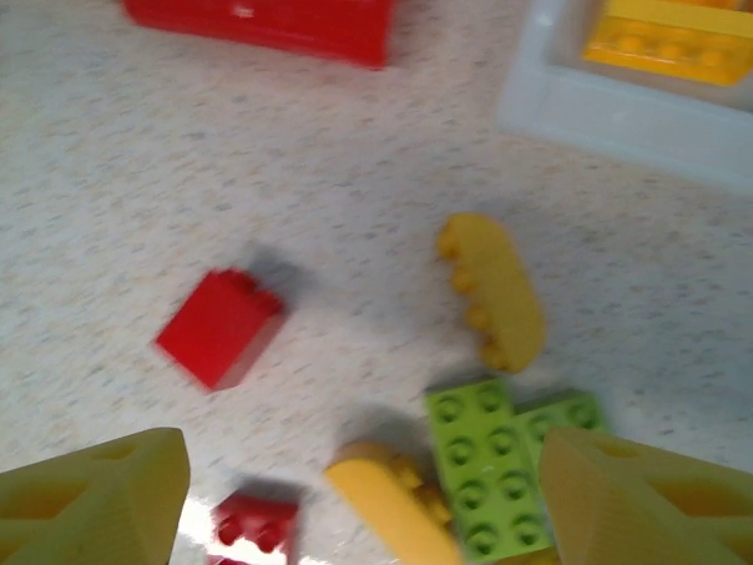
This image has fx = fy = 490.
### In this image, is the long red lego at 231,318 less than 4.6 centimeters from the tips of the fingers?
no

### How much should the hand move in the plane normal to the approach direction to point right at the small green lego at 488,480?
right 4.8 centimeters; down 7.8 centimeters

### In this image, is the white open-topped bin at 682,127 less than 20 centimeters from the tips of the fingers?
yes

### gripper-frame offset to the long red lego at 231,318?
left 5.0 centimeters; down 2.8 centimeters; forward 9.3 centimeters

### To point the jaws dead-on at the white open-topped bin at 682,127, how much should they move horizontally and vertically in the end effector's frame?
right 11.4 centimeters; up 4.2 centimeters

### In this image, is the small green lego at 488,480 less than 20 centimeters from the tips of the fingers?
yes

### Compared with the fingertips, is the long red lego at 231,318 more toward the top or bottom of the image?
top

